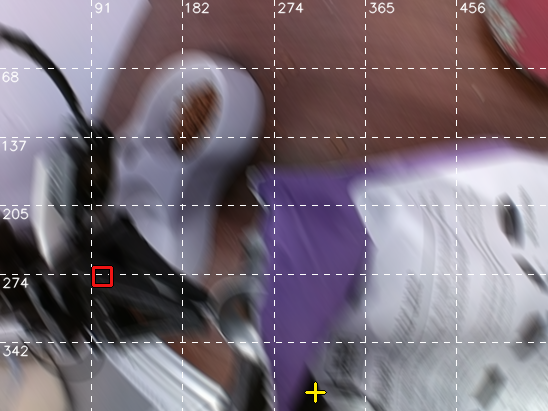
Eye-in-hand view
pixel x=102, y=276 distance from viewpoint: 5.5 inches
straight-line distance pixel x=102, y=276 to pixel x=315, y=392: 5.2 inches
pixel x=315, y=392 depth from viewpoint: 2.6 inches
